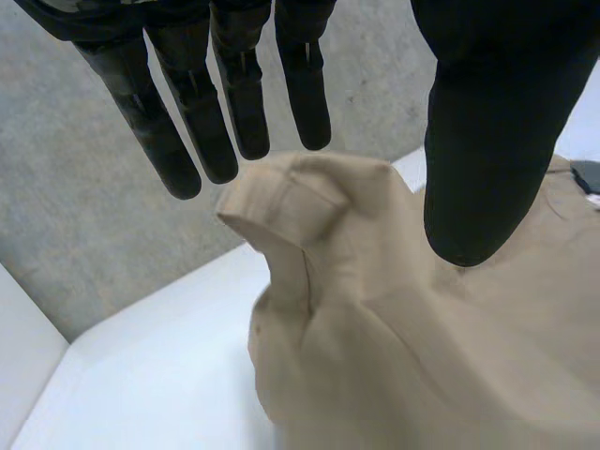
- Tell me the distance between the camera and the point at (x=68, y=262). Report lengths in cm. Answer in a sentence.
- Relative to the camera, the point at (x=68, y=262) sits at a depth of 63.0 centimetres.
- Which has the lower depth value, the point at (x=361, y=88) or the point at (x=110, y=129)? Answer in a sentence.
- When the point at (x=361, y=88) and the point at (x=110, y=129) are compared by distance to the camera, the closer is the point at (x=110, y=129).
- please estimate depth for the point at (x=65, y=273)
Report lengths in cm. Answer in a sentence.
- From the viewpoint of this photo, the point at (x=65, y=273) is 63.3 centimetres away.
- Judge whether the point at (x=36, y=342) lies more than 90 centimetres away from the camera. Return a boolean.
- False
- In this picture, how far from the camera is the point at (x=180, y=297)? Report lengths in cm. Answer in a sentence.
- The z-distance from the camera to the point at (x=180, y=297) is 59.5 centimetres.
